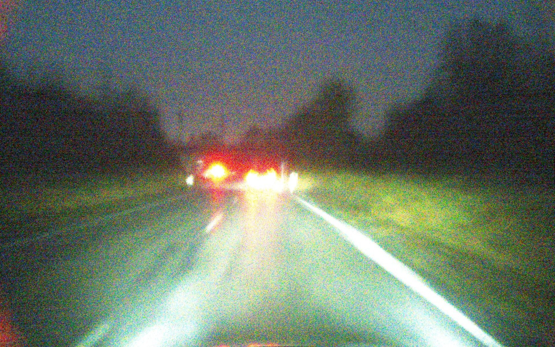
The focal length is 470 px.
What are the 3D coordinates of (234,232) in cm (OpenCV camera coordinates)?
(-117, 148, 1161)

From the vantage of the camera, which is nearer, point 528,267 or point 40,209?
point 528,267

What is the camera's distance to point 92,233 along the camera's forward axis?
37.3ft

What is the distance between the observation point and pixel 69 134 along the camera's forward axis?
2478 cm

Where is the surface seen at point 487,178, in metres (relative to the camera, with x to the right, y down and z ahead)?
(7.58, 0.27, 17.20)

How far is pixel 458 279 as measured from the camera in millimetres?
6776

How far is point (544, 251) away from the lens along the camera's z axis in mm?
9408

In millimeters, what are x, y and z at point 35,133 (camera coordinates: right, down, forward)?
(-11954, -1725, 22611)

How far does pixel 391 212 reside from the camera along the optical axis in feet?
66.9

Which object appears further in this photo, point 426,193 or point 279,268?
point 426,193

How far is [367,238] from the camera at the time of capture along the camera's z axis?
403 inches

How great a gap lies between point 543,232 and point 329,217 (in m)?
6.63

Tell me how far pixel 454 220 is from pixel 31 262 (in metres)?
11.6

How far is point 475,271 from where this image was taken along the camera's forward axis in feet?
25.6

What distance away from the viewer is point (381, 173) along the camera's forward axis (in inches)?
1239

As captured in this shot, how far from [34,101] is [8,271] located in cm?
1663

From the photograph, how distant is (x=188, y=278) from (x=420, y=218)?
41.3ft

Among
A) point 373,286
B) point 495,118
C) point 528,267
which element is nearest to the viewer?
point 373,286

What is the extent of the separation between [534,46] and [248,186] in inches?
843

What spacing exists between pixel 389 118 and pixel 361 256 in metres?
23.5

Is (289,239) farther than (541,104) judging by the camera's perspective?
No

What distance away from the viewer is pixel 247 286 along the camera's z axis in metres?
6.24

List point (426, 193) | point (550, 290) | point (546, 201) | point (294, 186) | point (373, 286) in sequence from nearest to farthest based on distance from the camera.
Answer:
point (373, 286) → point (550, 290) → point (546, 201) → point (426, 193) → point (294, 186)
